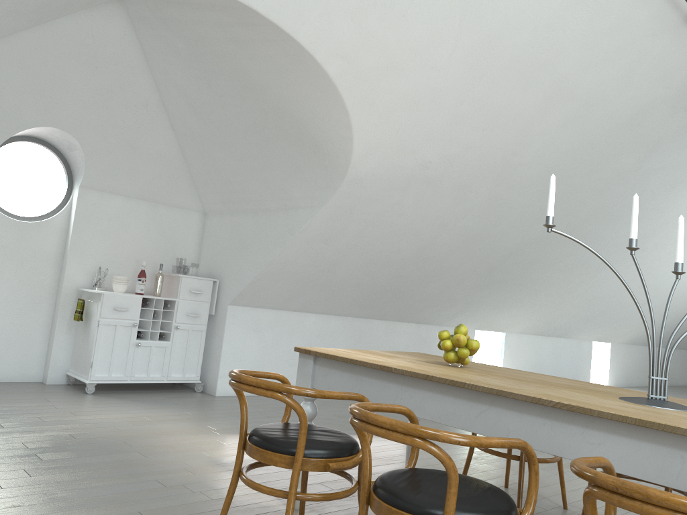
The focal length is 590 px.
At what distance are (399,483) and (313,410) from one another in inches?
45.0

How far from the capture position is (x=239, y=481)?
10.9 feet

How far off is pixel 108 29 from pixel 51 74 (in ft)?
1.99

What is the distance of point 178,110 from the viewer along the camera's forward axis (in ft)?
17.5

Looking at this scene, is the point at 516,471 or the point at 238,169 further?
the point at 238,169

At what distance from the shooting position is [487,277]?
753cm

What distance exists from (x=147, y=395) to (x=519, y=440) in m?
4.49

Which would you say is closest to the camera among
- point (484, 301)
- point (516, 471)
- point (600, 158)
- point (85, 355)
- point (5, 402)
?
point (516, 471)

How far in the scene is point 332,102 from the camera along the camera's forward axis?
4285mm

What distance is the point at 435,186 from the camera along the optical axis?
17.9 feet

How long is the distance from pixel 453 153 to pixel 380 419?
3.74 m

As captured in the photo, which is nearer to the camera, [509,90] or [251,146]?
[509,90]

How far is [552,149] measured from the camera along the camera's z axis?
5.60m

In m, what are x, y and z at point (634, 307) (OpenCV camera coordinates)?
(5.25, 1.22, 10.74)

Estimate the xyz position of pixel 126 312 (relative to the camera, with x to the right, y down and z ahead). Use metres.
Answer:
(-2.00, 0.68, 5.49)

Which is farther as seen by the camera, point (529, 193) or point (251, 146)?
point (529, 193)

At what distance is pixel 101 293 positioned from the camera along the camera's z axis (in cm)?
536

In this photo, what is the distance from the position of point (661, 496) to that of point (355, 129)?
358 cm

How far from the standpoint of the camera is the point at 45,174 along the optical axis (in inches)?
1377

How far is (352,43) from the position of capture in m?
3.82

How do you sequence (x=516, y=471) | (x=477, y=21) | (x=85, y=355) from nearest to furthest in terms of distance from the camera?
1. (x=477, y=21)
2. (x=516, y=471)
3. (x=85, y=355)

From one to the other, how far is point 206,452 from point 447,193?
316cm

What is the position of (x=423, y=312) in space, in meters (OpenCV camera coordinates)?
(1.05, 0.96, 7.80)
